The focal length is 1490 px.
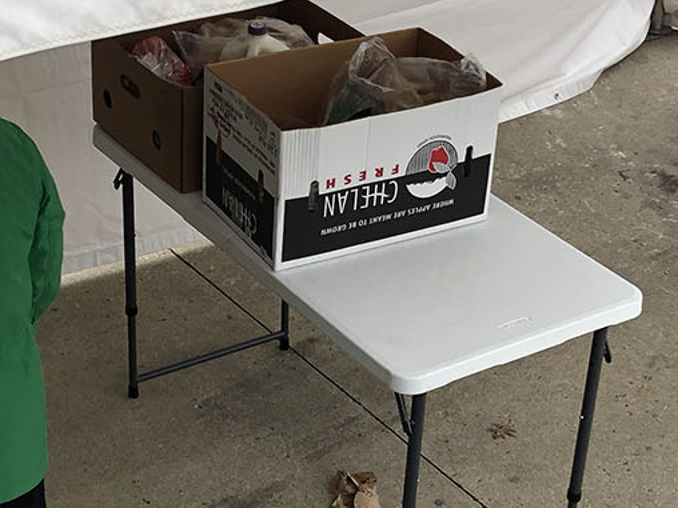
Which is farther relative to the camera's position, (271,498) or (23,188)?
(271,498)

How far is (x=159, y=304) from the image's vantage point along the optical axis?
4.56 metres

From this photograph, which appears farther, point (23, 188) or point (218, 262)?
point (218, 262)

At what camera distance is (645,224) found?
5120 mm

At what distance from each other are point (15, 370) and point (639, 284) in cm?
266

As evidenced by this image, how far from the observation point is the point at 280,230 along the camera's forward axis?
9.89 ft

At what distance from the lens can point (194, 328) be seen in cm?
446

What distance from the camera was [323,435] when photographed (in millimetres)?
4034

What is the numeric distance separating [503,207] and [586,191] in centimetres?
197

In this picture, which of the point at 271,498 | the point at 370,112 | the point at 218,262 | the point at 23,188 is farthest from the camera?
the point at 218,262

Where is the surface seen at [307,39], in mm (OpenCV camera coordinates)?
(-73, -514, 3592)

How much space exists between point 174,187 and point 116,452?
0.86 m

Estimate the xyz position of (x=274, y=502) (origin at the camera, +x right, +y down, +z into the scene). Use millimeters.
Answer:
(-163, 631, 3774)

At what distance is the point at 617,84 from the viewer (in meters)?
6.10

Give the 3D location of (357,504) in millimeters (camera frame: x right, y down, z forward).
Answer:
(46, 631, 3725)

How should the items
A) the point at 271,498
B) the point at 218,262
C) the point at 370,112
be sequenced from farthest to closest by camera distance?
the point at 218,262 > the point at 271,498 > the point at 370,112

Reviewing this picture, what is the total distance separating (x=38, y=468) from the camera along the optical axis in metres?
2.67

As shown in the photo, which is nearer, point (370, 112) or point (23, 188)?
point (23, 188)

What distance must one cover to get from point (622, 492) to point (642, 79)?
8.91 ft

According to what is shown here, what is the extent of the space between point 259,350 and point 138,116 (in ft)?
3.56

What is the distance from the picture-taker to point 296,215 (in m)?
3.02

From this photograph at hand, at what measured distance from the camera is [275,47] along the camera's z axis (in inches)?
133

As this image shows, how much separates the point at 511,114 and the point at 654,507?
2.27 meters
